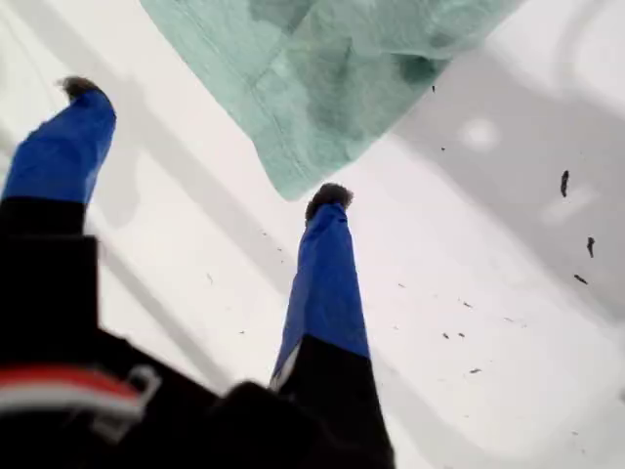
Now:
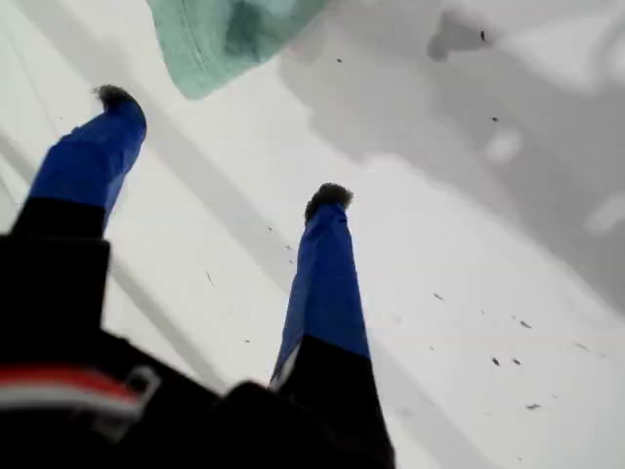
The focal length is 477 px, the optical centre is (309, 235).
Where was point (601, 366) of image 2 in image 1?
[524, 335]
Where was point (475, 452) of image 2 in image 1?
[437, 419]
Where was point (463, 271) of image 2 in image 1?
[418, 263]
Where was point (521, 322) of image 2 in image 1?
[465, 303]
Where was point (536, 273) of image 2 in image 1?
[471, 262]
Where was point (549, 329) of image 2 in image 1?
[484, 307]
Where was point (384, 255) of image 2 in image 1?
[357, 252]
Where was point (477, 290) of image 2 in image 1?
[429, 278]
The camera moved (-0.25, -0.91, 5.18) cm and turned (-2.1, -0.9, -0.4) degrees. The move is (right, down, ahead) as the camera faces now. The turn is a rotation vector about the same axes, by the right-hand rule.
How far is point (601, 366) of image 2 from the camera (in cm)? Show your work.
In image 1: (524, 335)
Lens distortion: small
Corrected for the turn = (524, 335) rotated by (2.1, 0.9, 0.4) degrees = (531, 319)
Disparity in x = 531 - 601 = -70 px
Pixels from centre = 531 - 309 = 222 px
Depth = (focal length · move right - pixels from centre · move ahead) / disparity = (477 · (-0.25) - 222 · 5.18) / (-70) = (-119.25 - 1149.96) / (-70) = -1269.21 / (-70) = 18.1 cm
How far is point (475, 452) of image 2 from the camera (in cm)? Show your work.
In image 1: (437, 419)
Lens distortion: small
Corrected for the turn = (437, 419) rotated by (2.1, 0.9, 0.4) degrees = (442, 401)
Disparity in y = 401 - 452 = -51 px
Pixels from centre = 401 - 235 = 166 px
Depth = (focal length · move down - pixels from centre · move ahead) / disparity = (477 · (-0.91) - 166 · 5.18) / (-51) = (-434.07 - 859.88) / (-51) = -1293.95 / (-51) = 25.4 cm
